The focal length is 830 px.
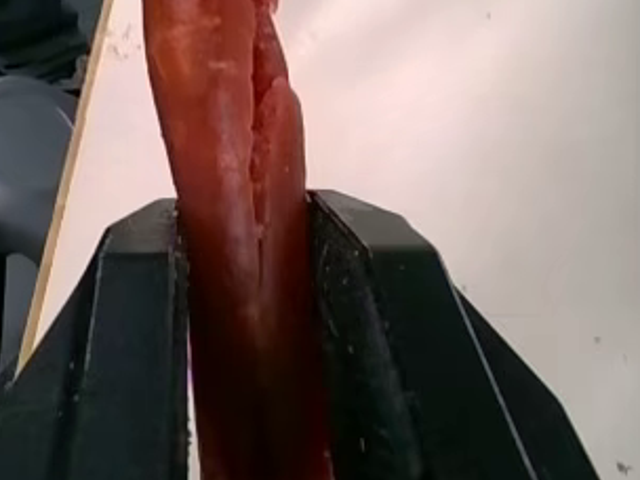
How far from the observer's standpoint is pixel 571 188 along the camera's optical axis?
205mm

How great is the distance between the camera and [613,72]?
213 mm

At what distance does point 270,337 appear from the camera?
0.09 meters

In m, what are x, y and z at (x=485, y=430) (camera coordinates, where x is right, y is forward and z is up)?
(0.012, 0.064, -0.014)

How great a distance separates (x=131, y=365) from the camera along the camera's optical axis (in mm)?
64

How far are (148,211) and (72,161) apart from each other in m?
0.15

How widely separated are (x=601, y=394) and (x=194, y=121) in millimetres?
131

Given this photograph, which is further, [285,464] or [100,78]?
[100,78]

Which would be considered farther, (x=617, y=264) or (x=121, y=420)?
(x=617, y=264)

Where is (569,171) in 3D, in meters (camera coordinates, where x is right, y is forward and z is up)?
(0.059, 0.207, 0.017)

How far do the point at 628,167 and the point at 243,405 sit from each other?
0.473 feet

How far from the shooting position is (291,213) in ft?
0.30

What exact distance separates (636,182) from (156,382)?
0.541 feet

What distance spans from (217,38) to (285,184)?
1.7 cm

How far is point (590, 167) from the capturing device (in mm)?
206

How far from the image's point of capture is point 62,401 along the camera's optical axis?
6.3cm

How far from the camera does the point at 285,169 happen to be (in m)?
0.09

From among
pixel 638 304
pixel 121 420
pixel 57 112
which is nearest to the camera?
pixel 121 420

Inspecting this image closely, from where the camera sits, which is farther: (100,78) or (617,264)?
(100,78)

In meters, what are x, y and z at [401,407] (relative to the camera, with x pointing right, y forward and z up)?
(0.006, 0.065, -0.012)

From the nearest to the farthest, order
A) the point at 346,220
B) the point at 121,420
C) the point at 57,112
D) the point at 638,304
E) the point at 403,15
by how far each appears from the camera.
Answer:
the point at 121,420
the point at 346,220
the point at 638,304
the point at 403,15
the point at 57,112

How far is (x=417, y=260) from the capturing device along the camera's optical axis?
0.258 feet

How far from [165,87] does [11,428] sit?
4.1 centimetres
